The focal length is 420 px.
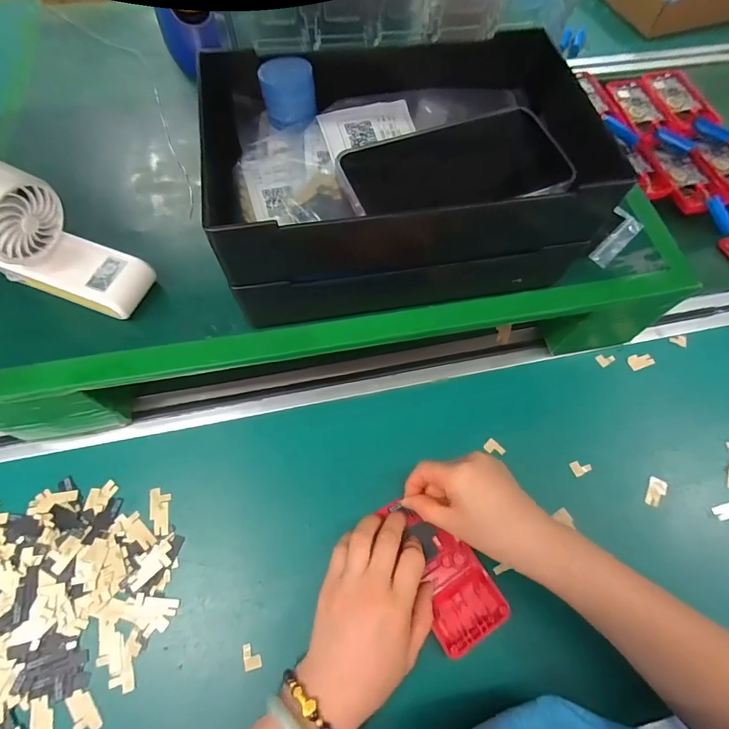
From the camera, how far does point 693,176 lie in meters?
0.53

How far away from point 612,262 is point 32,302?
47.3cm

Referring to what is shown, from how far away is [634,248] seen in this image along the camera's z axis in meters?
0.37

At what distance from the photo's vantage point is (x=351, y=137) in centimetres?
29.6

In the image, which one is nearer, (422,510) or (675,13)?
(422,510)

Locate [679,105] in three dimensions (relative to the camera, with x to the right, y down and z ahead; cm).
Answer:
(44.6, -36.7, 59.1)

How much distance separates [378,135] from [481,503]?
0.28 metres

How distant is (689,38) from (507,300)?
2.440 feet

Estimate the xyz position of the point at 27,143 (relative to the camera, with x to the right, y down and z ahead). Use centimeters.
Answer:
(-32.8, -21.6, 40.6)

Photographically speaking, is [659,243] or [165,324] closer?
[165,324]

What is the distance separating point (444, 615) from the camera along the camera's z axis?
342 millimetres

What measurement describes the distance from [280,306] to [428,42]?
225 mm

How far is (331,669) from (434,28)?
458 mm

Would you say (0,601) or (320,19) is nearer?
(320,19)

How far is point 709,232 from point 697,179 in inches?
2.80

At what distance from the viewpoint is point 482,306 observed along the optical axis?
414mm

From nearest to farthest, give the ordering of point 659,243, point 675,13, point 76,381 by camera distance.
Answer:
point 76,381, point 659,243, point 675,13

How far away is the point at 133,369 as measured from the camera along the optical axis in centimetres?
32.6

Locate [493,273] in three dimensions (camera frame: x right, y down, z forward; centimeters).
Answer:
(10.2, -7.3, 33.2)

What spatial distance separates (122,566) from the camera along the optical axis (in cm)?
34.3

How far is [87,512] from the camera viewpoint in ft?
1.18

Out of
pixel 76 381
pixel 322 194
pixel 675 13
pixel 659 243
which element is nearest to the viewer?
pixel 322 194

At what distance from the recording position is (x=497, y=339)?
17.56 inches
